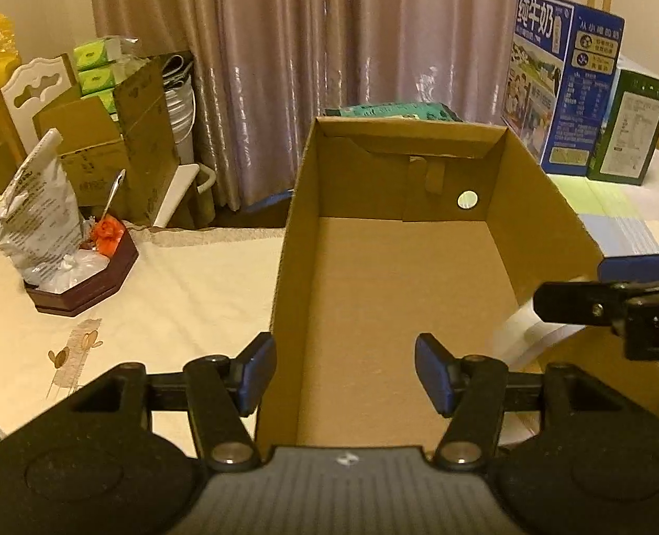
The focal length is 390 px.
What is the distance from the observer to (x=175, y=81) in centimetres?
114.1

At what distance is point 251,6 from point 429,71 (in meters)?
0.73

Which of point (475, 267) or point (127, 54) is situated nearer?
point (475, 267)

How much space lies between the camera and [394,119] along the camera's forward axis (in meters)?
0.37

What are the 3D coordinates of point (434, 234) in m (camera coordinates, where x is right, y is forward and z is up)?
(0.119, 0.434, 0.037)

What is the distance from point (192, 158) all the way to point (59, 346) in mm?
962

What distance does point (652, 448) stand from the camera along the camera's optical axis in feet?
0.15

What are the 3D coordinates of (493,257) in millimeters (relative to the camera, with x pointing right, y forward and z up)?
(180, 404, 10)

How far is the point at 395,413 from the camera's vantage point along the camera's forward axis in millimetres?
284

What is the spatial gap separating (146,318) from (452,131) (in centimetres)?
63.7

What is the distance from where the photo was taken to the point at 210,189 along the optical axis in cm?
148.4

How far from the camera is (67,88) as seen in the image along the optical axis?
964mm

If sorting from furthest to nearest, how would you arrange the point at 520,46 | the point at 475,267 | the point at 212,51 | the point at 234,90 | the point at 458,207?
the point at 234,90
the point at 212,51
the point at 520,46
the point at 458,207
the point at 475,267

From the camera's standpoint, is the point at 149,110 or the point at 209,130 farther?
the point at 209,130

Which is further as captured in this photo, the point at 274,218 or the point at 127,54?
the point at 274,218

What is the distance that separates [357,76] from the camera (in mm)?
1359

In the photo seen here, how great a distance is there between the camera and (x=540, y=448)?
0.06 metres

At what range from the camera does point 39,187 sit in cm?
68.5

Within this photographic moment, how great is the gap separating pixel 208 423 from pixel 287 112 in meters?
1.58

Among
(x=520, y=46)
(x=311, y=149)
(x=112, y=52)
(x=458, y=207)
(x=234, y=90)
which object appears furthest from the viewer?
(x=234, y=90)

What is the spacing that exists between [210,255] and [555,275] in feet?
2.32

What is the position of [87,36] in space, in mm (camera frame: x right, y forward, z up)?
(-1073, 1235, 978)

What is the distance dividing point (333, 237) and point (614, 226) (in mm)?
395
